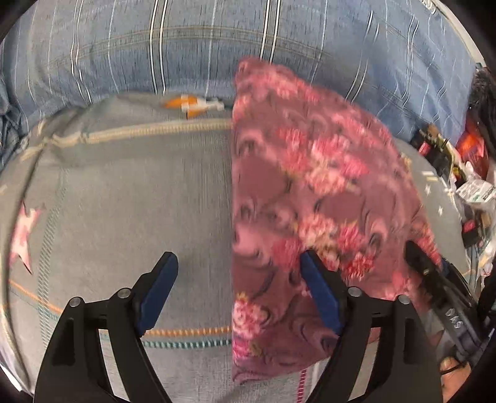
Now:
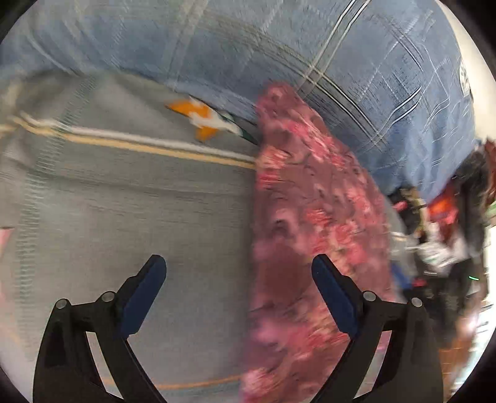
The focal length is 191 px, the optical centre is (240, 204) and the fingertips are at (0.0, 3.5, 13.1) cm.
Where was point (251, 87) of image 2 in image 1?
[224, 70]
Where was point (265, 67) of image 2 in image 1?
[227, 50]
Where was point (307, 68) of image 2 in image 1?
[260, 36]
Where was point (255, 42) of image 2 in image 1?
[210, 35]
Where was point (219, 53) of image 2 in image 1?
[189, 54]
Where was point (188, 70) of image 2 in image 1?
[171, 75]
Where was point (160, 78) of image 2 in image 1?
[153, 88]
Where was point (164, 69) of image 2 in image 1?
[153, 80]
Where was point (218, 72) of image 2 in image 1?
[194, 68]
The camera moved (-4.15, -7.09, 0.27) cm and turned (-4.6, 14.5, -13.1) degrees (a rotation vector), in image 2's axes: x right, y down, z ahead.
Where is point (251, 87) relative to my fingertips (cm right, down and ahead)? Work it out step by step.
Same point in image 1: (224, 70)
Lens distortion: too large to triangulate
Depth by eye ≈ 18.6 cm
Right of the camera ≈ 1.3 cm
Down from the camera ≈ -13.1 cm
From the fingertips = (right, down, depth) - fingertips = (1.3, -13.1, 18.6) - (0.0, 3.5, 13.1) = (1.3, -16.6, 5.5) cm
If I closed now, would that point be between the fingertips? no
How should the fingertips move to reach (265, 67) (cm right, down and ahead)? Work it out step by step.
Same point in image 1: (227, 50)
Lens distortion: too large to triangulate
Depth by eye ≈ 16.6 cm
Right of the camera ≈ 2.7 cm
Down from the camera ≈ -14.7 cm
From the fingertips = (right, down, depth) - fingertips = (2.7, -14.7, 16.6) - (0.0, 3.5, 13.1) = (2.7, -18.2, 3.5) cm
If I closed now, would that point be between the fingertips? no
